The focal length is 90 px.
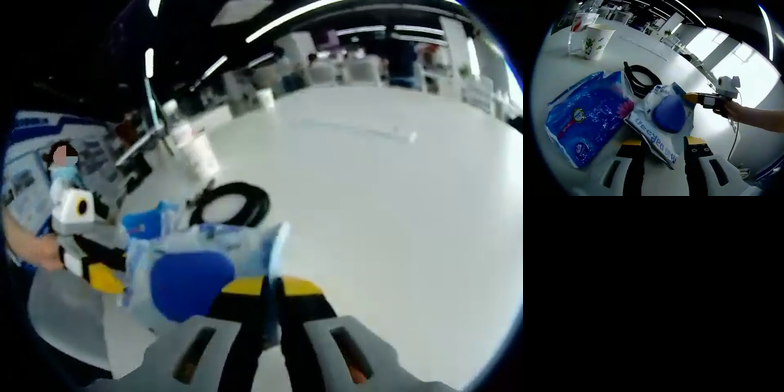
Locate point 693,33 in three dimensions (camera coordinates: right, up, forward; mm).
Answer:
(1695, 3546, 3290)

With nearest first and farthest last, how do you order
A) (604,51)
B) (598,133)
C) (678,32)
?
1. (598,133)
2. (604,51)
3. (678,32)

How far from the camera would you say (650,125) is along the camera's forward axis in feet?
0.419

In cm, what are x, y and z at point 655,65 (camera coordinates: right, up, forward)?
(-2.5, 13.1, 30.8)

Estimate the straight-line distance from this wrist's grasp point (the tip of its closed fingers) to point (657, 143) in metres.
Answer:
0.020

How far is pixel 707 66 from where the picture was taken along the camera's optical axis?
8.142 feet

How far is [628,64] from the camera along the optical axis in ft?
0.706

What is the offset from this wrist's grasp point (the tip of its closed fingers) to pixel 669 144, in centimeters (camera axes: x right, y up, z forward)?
(1.7, -2.3, 0.6)

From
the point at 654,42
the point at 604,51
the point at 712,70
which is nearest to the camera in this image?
the point at 604,51

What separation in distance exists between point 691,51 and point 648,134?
4145 millimetres

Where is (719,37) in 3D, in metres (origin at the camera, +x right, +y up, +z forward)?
(2.316, 2.530, 2.152)

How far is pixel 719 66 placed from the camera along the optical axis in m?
2.110

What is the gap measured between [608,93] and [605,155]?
87mm

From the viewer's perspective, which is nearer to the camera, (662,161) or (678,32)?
(662,161)

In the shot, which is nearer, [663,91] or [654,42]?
[663,91]

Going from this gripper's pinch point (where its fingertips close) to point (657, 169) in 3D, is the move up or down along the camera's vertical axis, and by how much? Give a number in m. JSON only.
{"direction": "down", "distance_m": 0.054}

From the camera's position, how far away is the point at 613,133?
9.7cm

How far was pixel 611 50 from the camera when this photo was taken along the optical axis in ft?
0.681

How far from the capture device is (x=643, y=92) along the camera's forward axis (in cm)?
17.8

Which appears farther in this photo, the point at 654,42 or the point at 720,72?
the point at 720,72

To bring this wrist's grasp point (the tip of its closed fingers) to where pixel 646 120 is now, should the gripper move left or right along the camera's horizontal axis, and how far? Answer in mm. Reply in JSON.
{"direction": "left", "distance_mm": 20}

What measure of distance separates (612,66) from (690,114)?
234 millimetres

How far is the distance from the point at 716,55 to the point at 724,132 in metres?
2.929

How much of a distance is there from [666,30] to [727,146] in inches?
154.96

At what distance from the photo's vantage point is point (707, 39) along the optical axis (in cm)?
263.1

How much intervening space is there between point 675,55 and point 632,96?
0.704 metres

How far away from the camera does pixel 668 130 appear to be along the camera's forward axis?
14.8 centimetres
